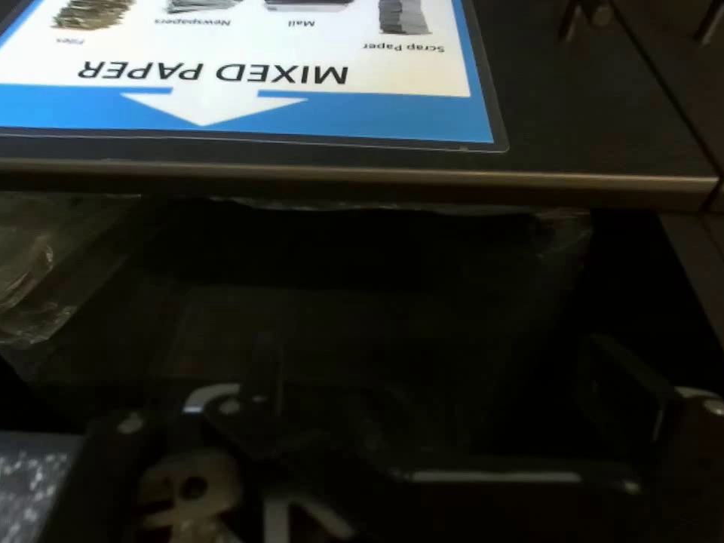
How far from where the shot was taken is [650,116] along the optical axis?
0.282 metres

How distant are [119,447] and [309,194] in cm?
17.5

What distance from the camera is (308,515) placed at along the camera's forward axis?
8.6 centimetres

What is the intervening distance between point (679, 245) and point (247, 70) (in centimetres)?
22.6

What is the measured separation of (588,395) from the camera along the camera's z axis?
0.519 ft

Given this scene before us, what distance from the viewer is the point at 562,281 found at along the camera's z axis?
34.4 centimetres

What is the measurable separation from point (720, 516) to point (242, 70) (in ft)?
0.916

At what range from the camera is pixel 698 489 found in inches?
3.46

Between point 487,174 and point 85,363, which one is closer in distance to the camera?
point 487,174

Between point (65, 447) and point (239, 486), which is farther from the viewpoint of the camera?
point (65, 447)

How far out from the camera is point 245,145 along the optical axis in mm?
253

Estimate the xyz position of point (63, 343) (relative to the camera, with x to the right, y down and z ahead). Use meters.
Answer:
(-0.231, 0.056, 0.414)

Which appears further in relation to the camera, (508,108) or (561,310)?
(561,310)

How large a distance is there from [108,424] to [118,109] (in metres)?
0.208

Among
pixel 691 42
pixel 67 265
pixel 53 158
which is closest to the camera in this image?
pixel 53 158

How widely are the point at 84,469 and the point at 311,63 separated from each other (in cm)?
25.7

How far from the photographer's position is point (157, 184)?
0.252m

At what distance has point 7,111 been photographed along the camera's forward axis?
26.1 centimetres

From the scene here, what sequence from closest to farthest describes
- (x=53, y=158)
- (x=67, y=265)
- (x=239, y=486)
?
(x=239, y=486) < (x=53, y=158) < (x=67, y=265)

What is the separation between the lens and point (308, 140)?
0.257m

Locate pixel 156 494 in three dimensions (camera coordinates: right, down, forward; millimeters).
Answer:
(-40, 44, 105)

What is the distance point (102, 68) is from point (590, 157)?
0.251 m

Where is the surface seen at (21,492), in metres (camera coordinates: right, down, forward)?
(-0.085, 0.055, 0.132)
